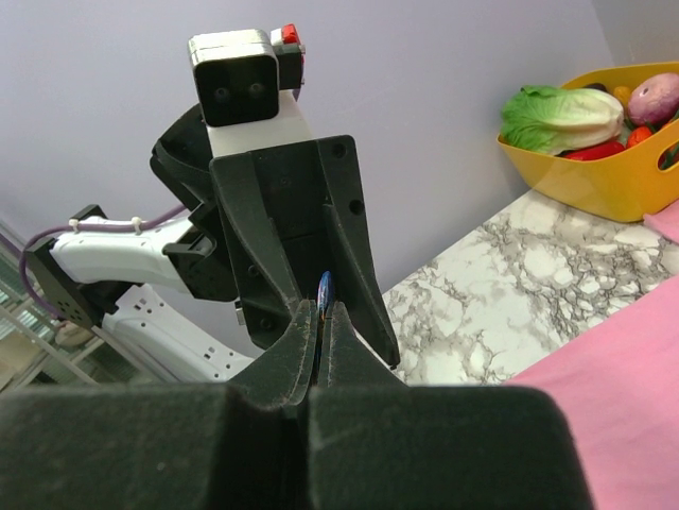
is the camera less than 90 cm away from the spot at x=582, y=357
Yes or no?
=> Yes
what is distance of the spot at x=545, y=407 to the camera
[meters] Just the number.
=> 0.033
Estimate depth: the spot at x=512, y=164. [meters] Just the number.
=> 0.795
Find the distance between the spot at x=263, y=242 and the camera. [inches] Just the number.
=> 7.8
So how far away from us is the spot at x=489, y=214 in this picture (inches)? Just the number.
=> 32.4
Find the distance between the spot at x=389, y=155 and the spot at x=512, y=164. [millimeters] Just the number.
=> 242
